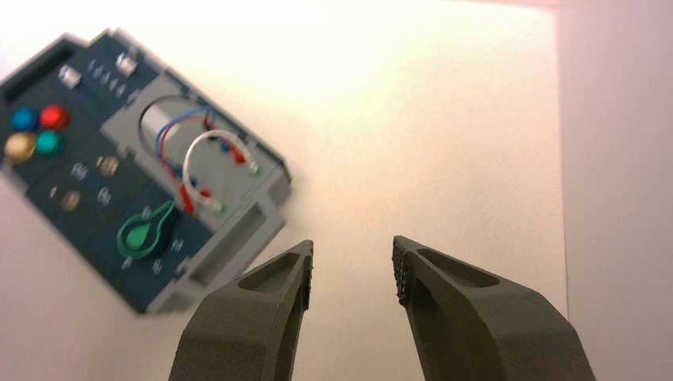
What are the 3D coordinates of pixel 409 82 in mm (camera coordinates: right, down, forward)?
(119, -167, 512)

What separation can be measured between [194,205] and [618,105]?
60.7 centimetres

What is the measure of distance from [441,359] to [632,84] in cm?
62.3

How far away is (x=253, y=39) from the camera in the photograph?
0.54 m

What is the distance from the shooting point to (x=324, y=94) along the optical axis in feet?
1.66

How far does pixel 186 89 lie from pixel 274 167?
0.506 feet

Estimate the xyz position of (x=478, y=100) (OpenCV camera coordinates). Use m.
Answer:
(0.220, -0.138, 0.502)

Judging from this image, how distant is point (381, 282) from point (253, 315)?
0.37 metres

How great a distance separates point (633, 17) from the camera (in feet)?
1.78

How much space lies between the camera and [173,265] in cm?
34.7

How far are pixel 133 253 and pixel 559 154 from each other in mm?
551

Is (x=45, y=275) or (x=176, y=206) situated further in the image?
(x=45, y=275)

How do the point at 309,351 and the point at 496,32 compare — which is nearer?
the point at 309,351

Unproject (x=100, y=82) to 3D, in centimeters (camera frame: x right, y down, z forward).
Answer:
(-28.8, -13.7, 41.6)

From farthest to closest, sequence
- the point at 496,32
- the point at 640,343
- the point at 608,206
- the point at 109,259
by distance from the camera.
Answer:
the point at 496,32 > the point at 608,206 > the point at 640,343 > the point at 109,259

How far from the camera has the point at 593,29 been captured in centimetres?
53.8

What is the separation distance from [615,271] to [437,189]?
0.24 m

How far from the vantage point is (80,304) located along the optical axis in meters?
0.42

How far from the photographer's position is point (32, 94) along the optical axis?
411 mm

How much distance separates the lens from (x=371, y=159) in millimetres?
475

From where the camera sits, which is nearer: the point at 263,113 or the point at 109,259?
the point at 109,259

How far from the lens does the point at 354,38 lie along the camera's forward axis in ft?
1.77

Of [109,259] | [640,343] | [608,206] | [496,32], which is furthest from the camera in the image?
[496,32]
